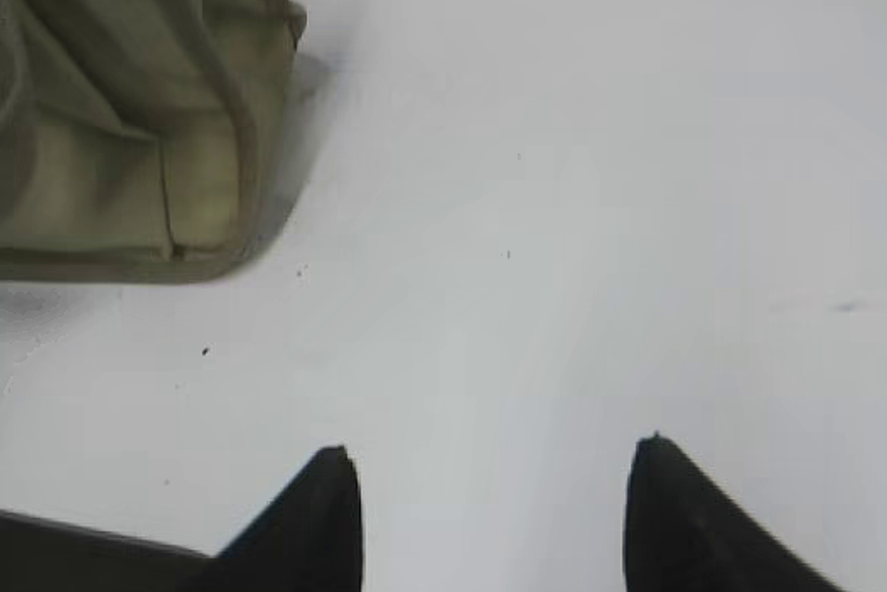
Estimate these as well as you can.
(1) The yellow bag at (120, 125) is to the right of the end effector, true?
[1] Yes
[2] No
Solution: 2
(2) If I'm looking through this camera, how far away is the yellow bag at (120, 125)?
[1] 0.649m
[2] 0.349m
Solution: 2
